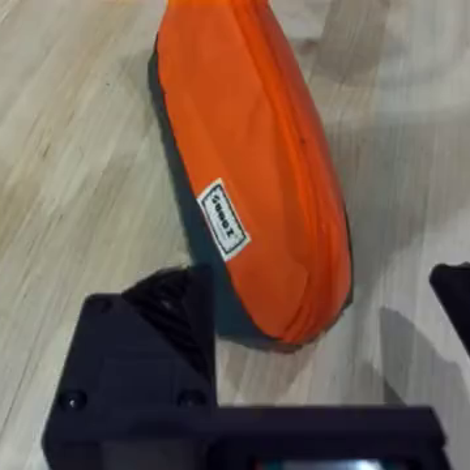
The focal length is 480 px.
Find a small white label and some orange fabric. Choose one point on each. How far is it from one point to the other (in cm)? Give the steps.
Small white label: at (230, 235), depth ~ 22.9 cm
Orange fabric: at (239, 103), depth ~ 21.8 cm
Gap across the image ~ 6.1 cm
Depth gap = 22.9 - 21.8 = 1.1 cm
Total distance = sqrt(gap across the image**2 + depth gap**2) = sqrt(6.1**2 + 1.1**2) = 6.2 cm
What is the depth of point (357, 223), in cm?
28.6
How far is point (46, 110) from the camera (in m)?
0.314
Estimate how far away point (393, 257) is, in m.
0.277
